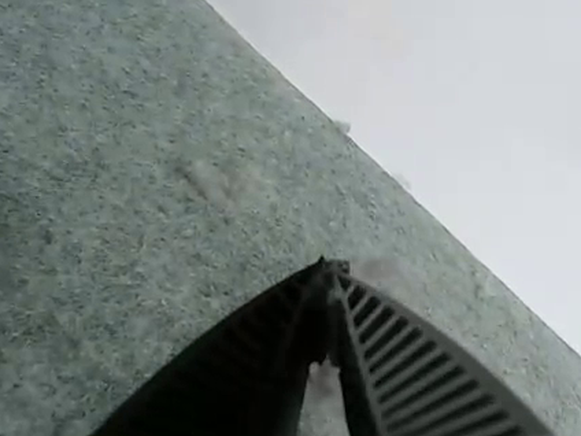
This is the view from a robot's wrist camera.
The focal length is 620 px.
(1) how far away is the spot at pixel (140, 364) from the camera in this shot
[A] 33.5 inches
[B] 14.0 inches
[C] 9.1 inches
[D] 21.7 inches
Solution: C
(2) how far away is the spot at pixel (34, 387) from the camera in this shot
[A] 4.3 inches
[B] 7.9 inches
[C] 14.7 inches
Solution: B
(3) how far away is the spot at pixel (267, 370) from the camera in this shot
[A] 2.5 inches
[B] 4.1 inches
Solution: B
(4) how far away is the spot at pixel (440, 232) from the camera in this shot
[A] 30.7 inches
[B] 89.0 inches
[C] 52.3 inches
[D] 18.1 inches
Solution: D
(5) how far away is the spot at pixel (156, 412) from the camera in this shot
[A] 3.7 inches
[B] 2.1 inches
[C] 6.3 inches
Solution: A
(6) how far away is the spot at pixel (489, 295) from the camera in this shot
[A] 17.7 inches
[B] 11.9 inches
Solution: A
(7) From where this photo was taken, how far away is the spot at pixel (450, 124)?
[A] 69.9 inches
[B] 17.0 inches
[C] 34.4 inches
[D] 141.9 inches
Solution: B
